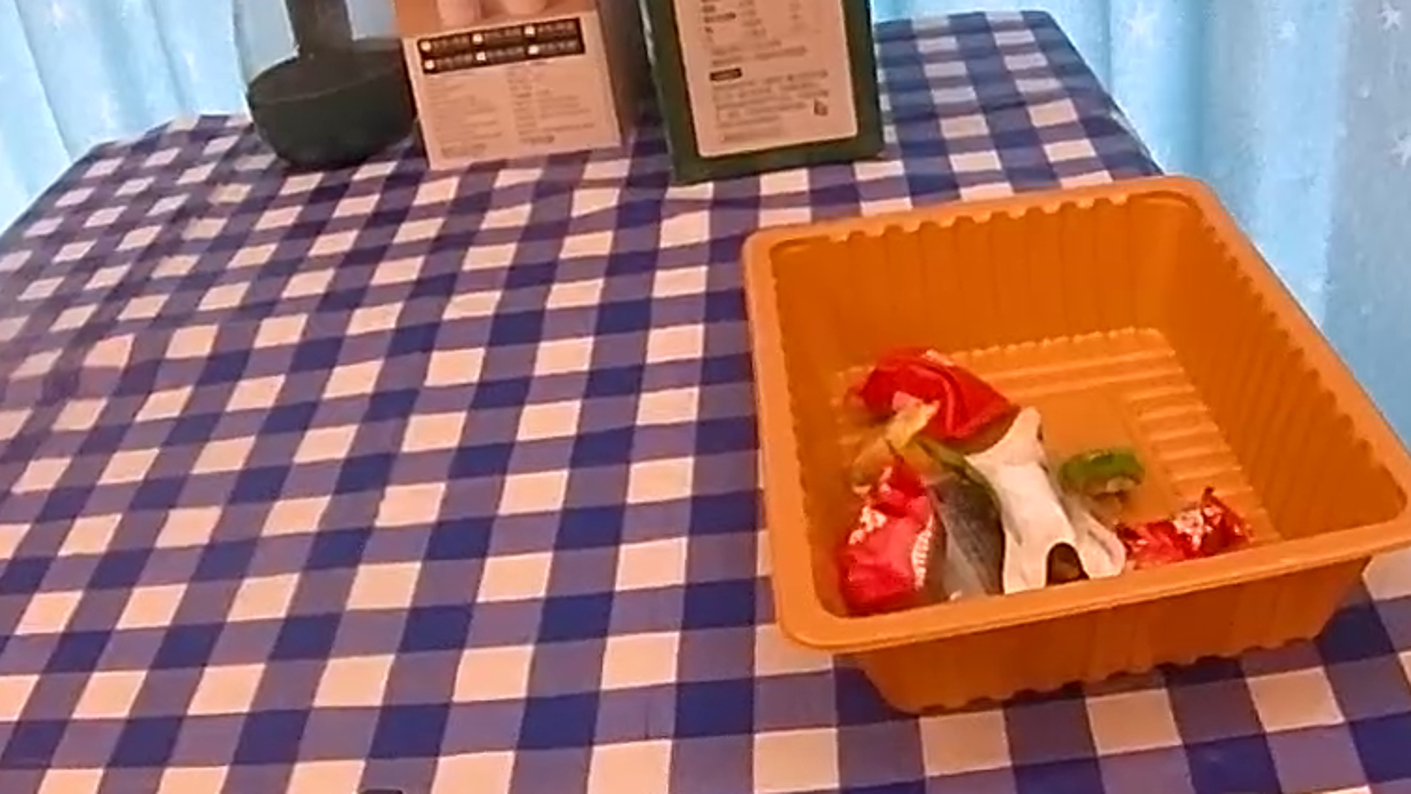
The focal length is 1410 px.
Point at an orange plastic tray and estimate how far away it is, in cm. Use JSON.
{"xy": [1120, 309], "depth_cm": 64.1}
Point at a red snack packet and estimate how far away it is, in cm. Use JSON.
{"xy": [891, 545], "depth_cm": 47.1}
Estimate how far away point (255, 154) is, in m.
0.98
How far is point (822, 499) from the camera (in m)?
0.50
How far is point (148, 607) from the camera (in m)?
0.56
